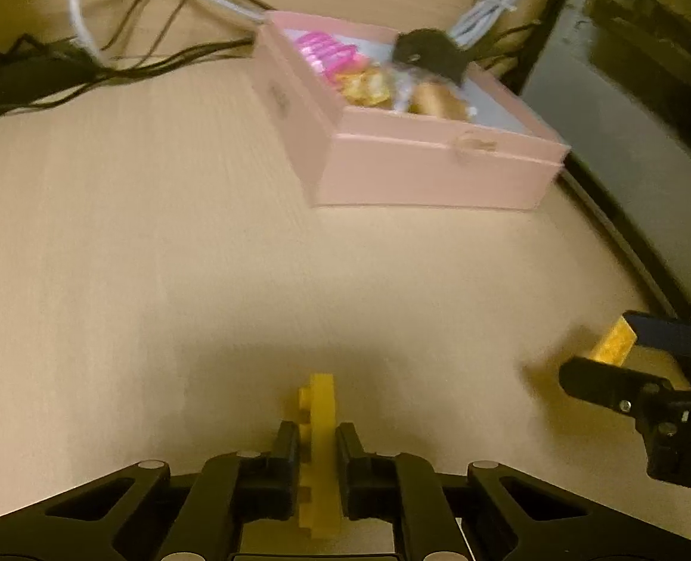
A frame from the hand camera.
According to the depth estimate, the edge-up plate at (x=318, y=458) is 13.0 centimetres from the camera.
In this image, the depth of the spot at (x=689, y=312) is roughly 28.8 centimetres.
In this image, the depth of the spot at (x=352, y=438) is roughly 12.2 centimetres.
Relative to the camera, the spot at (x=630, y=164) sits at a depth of 33.2 centimetres.
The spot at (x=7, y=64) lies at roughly 25.7 centimetres from the camera.
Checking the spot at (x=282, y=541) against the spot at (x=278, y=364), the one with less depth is the spot at (x=282, y=541).
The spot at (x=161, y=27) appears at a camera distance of 35.0 centimetres.
